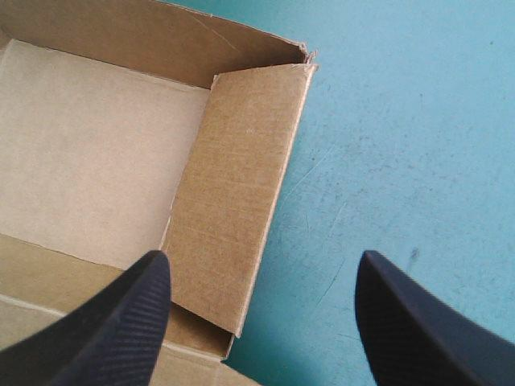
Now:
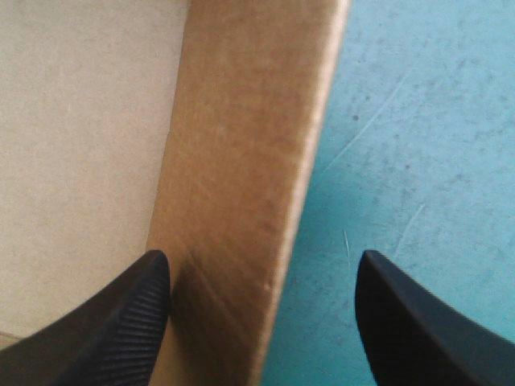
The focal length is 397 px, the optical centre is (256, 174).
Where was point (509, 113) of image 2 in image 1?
[383, 161]
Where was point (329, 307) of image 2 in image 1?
[298, 256]
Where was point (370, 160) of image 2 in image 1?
[320, 179]
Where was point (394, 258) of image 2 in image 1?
[331, 230]
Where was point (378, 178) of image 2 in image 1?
[324, 188]
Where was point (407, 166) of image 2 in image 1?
[337, 183]
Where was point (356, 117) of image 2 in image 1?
[313, 159]
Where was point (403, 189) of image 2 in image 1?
[336, 194]
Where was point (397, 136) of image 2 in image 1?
[332, 169]
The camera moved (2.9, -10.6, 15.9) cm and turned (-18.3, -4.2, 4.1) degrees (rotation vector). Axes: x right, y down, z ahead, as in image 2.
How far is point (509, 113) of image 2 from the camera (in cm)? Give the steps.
Match in image 1: (383, 161)
Lens distortion: small
With the camera's turn undone = (383, 161) rotated by (18.3, 4.2, -4.1) degrees = (420, 14)
Disparity in y = 14 - 113 = -99 px
Pixels from centre = 14 - 174 = -160 px
Depth = (focal length × move down - pixels from centre × move ahead) / disparity = (397 × (-10.6) - (-160) × 15.9) / (-99) = (-4208.2 - (-2544)) / (-99) = -1664.2 / (-99) = 16.8 cm
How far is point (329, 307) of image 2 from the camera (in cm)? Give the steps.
Match in image 1: (298, 256)
Lens distortion: small
With the camera's turn undone = (298, 256) rotated by (18.3, 4.2, -4.1) degrees = (328, 124)
Disparity in y = 124 - 307 = -183 px
Pixels from centre = 124 - 174 = -50 px
Depth = (focal length × move down - pixels from centre × move ahead) / disparity = (397 × (-10.6) - (-50) × 15.9) / (-183) = (-4208.2 - (-795)) / (-183) = -3413.2 / (-183) = 18.7 cm
